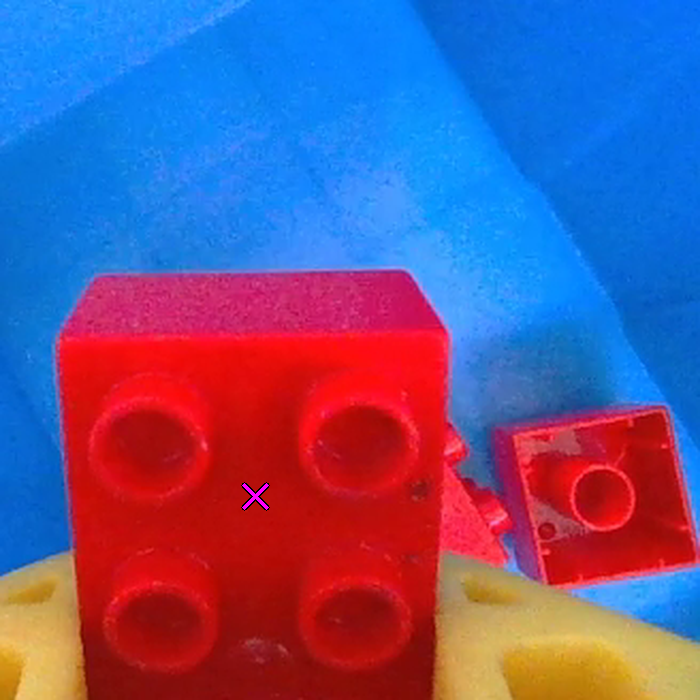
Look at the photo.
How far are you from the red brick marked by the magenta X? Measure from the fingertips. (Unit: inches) 1.3
